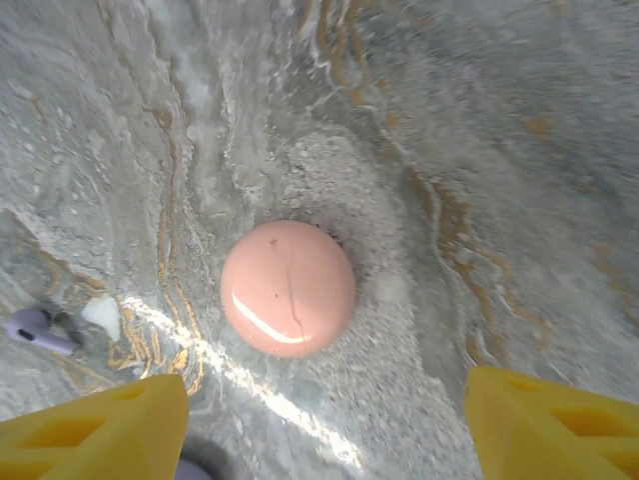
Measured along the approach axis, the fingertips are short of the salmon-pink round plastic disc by 0.04 m.
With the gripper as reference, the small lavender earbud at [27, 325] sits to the left.
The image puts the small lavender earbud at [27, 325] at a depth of 0.17 m.
